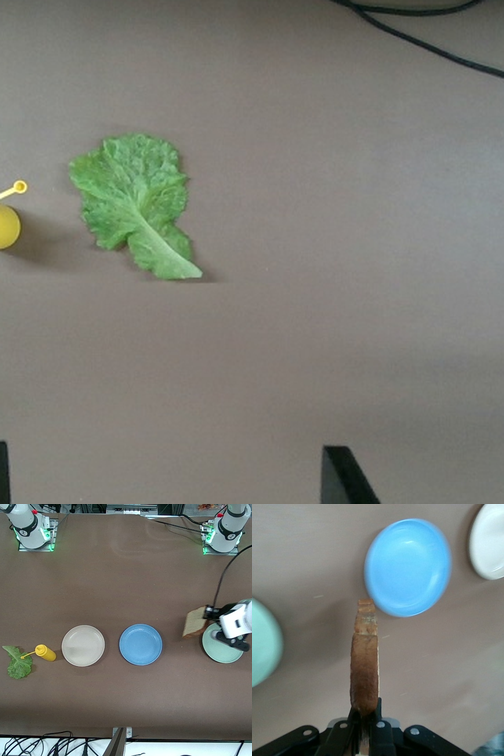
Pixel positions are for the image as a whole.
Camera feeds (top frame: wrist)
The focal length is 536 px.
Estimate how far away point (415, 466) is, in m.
0.574
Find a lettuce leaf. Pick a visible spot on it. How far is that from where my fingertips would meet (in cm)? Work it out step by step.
Where the fingertips would meet: pixel (169, 457), depth ≈ 16.4 cm
Lettuce leaf: pixel (134, 203), depth ≈ 54.1 cm
Ahead = object depth − fingertip depth = 54.1 − 16.4 = 37.7 cm
Right of the fingertips ≈ -6.0 cm
Down from the fingertips ≈ -12.0 cm
Total distance = √(ahead² + right² + down²) = √(37.7² + (-6.0)² + (-12.0)²) = 40.0 cm
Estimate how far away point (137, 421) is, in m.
0.572
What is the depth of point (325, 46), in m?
0.551
